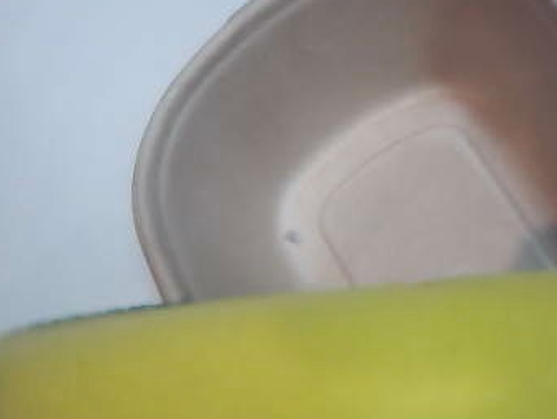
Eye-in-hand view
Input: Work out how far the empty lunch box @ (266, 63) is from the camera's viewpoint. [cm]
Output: 19.8 centimeters.
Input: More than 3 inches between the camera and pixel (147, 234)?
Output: Yes.
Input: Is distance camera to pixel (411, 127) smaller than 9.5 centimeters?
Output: No.
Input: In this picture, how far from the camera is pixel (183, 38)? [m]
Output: 0.266 meters.
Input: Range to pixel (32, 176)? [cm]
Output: 28.2 centimeters.
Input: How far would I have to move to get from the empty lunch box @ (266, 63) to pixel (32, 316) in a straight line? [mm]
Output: 129 millimeters.
